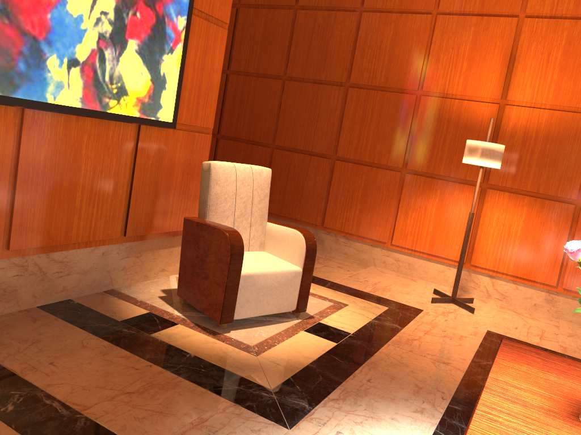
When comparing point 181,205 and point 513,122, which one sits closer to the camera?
point 181,205

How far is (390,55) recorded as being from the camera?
522 cm

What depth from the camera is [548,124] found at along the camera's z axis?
4.54m

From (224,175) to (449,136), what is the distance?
2596mm

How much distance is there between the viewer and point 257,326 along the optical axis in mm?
3173

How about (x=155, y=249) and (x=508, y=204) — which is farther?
(x=508, y=204)

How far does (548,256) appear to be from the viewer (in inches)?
180

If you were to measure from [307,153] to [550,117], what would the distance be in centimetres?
246

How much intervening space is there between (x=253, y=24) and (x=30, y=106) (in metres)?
3.96

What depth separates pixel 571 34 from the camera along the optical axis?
444 centimetres

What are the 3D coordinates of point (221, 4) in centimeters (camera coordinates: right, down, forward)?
(-51, -142, 370)

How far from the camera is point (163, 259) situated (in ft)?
12.4

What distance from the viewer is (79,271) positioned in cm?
312

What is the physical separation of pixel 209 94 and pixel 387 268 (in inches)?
107

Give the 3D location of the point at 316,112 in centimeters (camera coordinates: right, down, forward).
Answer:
(29, -95, 564)

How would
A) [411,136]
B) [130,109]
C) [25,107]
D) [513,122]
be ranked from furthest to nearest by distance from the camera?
[411,136] > [513,122] > [130,109] > [25,107]

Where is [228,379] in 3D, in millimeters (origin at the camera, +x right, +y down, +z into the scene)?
(-302, 887, 2441)

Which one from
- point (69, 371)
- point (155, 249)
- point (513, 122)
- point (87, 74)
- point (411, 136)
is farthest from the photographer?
point (411, 136)

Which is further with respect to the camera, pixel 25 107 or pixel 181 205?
pixel 181 205

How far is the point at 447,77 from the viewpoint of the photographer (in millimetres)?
4951

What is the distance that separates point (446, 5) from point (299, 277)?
324 centimetres

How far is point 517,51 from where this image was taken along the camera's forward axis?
15.2 ft

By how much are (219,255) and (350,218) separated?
269cm
